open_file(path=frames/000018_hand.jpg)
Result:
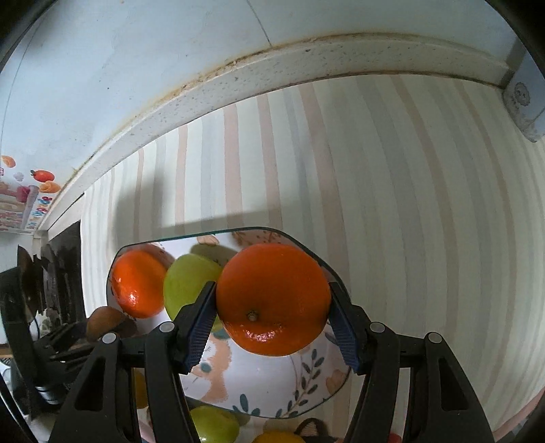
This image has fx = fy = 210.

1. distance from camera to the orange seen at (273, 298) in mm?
88
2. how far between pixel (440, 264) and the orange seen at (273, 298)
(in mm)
133
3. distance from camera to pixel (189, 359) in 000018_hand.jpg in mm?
63
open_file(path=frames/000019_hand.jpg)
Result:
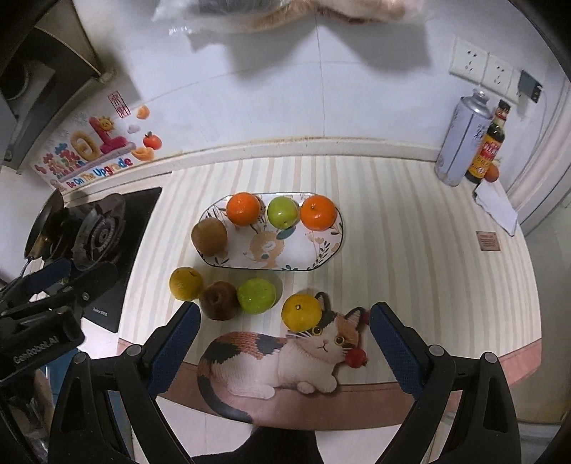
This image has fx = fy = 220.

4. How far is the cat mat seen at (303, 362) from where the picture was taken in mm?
304
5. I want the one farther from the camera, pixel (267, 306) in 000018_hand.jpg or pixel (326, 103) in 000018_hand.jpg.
pixel (326, 103) in 000018_hand.jpg
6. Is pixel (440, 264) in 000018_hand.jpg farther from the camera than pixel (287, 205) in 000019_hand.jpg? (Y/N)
N
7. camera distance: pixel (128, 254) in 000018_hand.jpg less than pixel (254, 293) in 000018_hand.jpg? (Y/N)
N
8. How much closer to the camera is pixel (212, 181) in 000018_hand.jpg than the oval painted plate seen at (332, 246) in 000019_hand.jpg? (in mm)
175
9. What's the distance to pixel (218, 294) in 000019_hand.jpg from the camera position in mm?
318
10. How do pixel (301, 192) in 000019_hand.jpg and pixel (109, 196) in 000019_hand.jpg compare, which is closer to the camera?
pixel (301, 192) in 000019_hand.jpg
